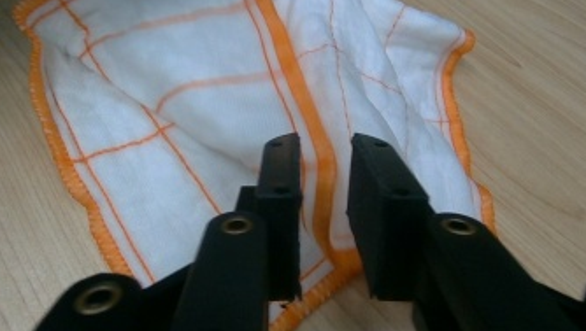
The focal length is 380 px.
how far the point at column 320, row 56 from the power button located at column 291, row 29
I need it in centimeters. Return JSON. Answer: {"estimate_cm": null}
